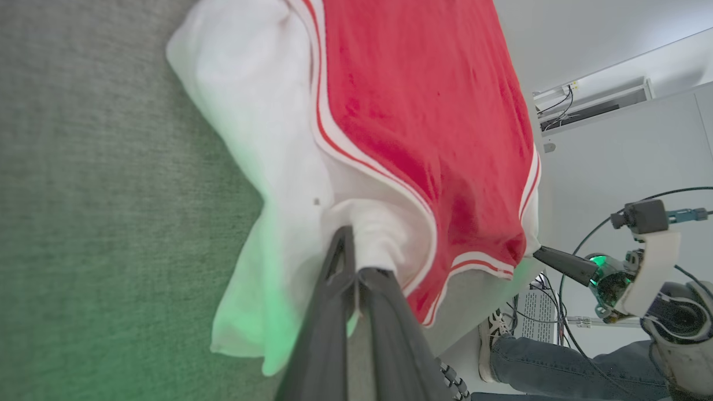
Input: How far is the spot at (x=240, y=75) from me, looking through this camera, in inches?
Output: Maybe 3.7 inches.
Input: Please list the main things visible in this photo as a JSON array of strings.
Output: ["red and white cloth", "dark gripper fingers", "grey-green table surface", "robotic arm", "black cables", "person's leg in jeans", "shoe", "white panels"]
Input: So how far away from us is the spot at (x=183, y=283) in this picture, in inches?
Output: About 3.8 inches from the camera.
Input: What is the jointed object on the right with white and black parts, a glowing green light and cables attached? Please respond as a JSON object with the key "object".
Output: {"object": "robotic arm"}
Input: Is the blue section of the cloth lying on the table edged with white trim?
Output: That section is red, with white trim.
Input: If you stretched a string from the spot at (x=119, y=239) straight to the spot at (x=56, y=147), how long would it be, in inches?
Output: Around 1.2 inches.
